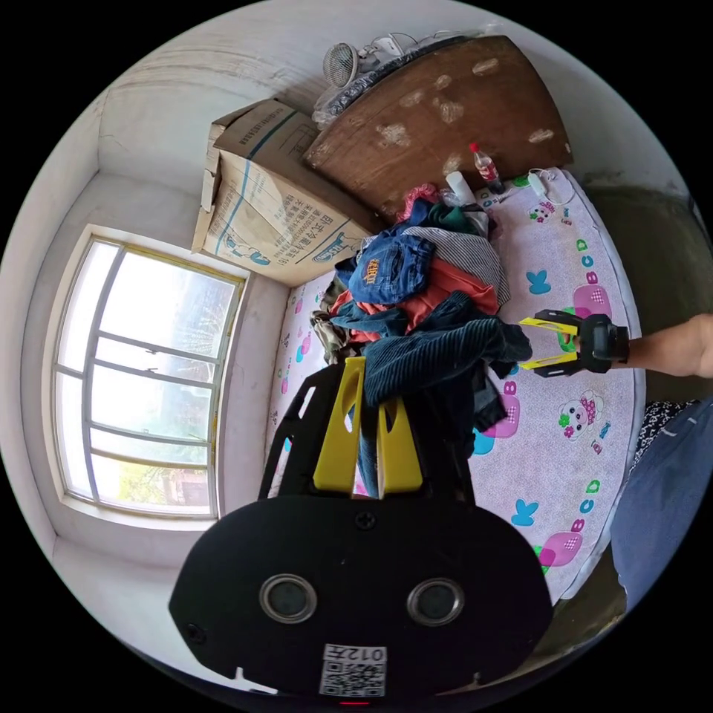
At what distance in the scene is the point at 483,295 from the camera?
635 mm

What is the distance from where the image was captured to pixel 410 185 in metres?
0.893

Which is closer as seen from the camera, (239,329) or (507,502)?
(507,502)

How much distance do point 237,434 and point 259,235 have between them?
1.893 metres

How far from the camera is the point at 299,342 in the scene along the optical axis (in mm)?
1931

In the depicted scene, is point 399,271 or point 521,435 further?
point 399,271

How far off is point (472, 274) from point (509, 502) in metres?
0.832

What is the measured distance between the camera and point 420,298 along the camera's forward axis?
77.3 cm

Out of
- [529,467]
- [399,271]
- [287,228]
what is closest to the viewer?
[529,467]

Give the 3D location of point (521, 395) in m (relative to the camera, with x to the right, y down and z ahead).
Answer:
(0.559, 0.114, 0.587)

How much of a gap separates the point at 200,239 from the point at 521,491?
263.2 cm

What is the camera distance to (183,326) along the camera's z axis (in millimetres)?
1763

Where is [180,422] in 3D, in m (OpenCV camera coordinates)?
(-1.914, 0.648, 1.695)

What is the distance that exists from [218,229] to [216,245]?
9.27 inches

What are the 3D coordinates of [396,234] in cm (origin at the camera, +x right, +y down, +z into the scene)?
(17.2, -59.0, 85.3)

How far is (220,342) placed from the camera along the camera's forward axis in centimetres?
206.6

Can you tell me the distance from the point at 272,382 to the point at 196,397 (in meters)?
0.892

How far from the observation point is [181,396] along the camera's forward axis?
1.734 metres

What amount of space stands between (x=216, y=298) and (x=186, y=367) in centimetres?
84.4

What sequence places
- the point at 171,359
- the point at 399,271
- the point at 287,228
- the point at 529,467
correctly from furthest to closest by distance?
the point at 171,359, the point at 287,228, the point at 399,271, the point at 529,467

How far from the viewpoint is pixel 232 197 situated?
1.006m

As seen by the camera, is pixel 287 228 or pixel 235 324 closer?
pixel 287 228

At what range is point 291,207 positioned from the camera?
0.994 metres
